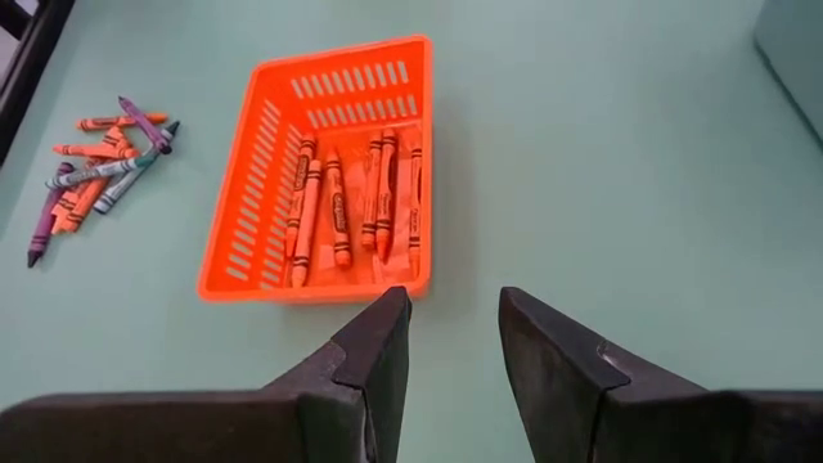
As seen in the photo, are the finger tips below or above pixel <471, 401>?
above
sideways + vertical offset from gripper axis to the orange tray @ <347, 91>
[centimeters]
5.6 cm left, 5.1 cm up
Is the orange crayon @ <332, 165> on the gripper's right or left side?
left
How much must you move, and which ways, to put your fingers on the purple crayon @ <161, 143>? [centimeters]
21.4 cm left, 1.2 cm up, 23.8 cm forward
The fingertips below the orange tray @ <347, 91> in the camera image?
yes
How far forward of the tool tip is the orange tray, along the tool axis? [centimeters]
19.6 cm
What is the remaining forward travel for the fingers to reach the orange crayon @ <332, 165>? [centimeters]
18.9 cm
